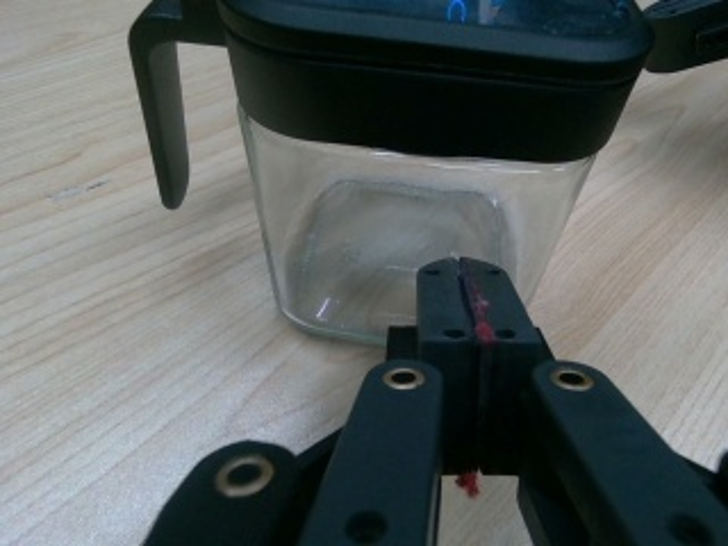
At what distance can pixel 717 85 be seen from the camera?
0.815ft

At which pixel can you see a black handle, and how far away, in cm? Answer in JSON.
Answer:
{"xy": [160, 103], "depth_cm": 12.8}

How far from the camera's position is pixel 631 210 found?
7.10 inches

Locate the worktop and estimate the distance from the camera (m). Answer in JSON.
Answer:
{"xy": [73, 308], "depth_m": 0.147}

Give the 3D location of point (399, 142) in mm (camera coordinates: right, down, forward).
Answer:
(7, -23, 88)

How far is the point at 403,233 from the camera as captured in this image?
9.5 centimetres

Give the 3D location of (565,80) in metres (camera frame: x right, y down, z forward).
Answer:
(0.032, -0.031, 0.076)

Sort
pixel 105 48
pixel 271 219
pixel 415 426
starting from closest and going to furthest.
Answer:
1. pixel 415 426
2. pixel 271 219
3. pixel 105 48

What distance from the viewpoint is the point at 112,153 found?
19.3cm

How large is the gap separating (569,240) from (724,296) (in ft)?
0.176

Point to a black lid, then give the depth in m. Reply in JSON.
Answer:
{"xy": [428, 69], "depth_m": 0.077}

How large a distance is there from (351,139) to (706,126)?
217 millimetres

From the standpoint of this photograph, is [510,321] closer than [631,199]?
Yes

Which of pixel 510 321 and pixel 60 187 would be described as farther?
pixel 60 187

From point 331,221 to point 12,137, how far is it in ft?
0.517

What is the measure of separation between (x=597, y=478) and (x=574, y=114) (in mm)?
58

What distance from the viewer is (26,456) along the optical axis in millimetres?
120

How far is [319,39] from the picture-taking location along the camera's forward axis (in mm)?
77

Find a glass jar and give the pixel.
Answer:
[410, 244]

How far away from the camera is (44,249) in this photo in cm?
16.2

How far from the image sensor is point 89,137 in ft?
0.654
